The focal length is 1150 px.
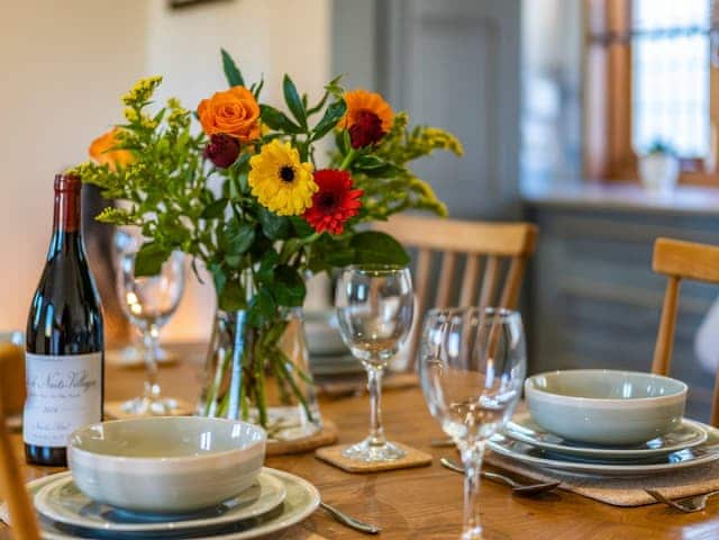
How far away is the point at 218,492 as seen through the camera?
906 mm

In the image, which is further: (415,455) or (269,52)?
(269,52)

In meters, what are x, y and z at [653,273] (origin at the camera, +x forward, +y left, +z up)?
(3.37, -0.86, -0.01)

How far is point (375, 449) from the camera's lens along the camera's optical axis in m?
1.27

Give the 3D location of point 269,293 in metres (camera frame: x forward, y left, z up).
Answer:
(1.29, 0.10, -0.03)

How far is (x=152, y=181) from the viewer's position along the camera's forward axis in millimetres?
1244

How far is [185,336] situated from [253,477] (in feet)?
10.1

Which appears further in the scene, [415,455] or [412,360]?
[412,360]

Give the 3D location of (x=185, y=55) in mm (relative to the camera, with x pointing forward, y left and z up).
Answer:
(3791, 574, 707)

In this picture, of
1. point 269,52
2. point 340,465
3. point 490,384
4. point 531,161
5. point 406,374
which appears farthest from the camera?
point 531,161

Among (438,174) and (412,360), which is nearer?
(412,360)

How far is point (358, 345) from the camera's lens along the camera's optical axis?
1208 mm

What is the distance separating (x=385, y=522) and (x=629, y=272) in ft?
8.42

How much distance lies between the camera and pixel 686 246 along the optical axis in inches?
63.4

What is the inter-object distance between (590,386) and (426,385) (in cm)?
41

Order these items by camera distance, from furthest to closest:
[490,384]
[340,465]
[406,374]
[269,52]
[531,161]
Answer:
[531,161], [269,52], [406,374], [340,465], [490,384]

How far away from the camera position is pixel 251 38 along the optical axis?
3.51m

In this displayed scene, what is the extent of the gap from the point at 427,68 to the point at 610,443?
2.63 m

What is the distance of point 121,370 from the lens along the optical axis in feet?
5.90

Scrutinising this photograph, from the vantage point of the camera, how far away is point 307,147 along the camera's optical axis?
49.7 inches

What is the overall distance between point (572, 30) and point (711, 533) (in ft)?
11.0

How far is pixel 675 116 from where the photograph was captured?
3930mm

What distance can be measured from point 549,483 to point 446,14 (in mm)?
2756
